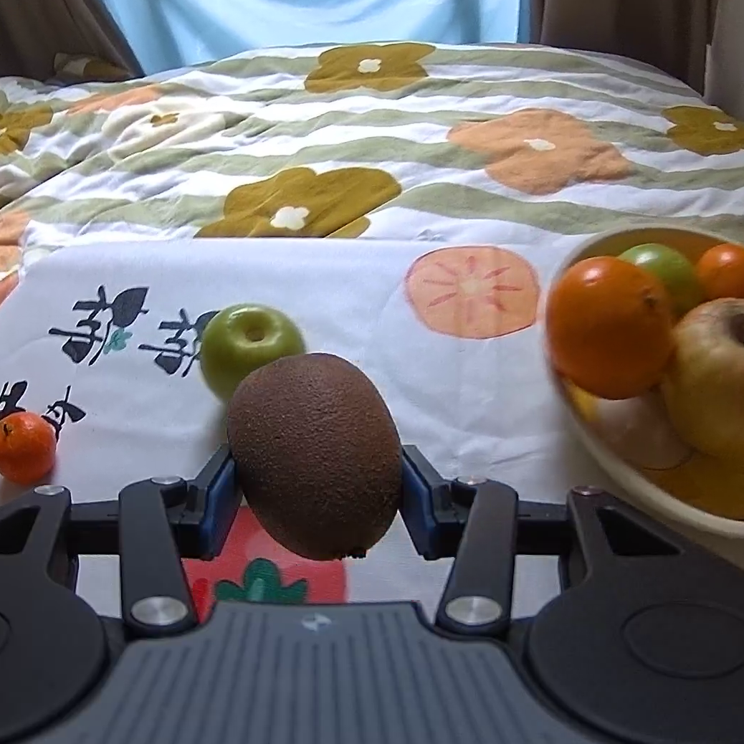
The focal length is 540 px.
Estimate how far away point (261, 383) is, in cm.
13.4
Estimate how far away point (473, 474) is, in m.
0.23
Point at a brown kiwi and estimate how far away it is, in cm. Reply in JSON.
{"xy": [313, 440], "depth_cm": 11.9}
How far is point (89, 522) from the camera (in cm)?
8.5
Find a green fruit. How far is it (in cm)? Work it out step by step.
Pixel: (245, 337)
Endpoints: (201, 369), (286, 316)
Apparent size = √((286 - 201)² + (369 - 316)²) = 100 px
True size ≈ 4.7 cm
Depth = focal length · true size / apparent size = 540 · 4.7 / 100 = 25.4 cm
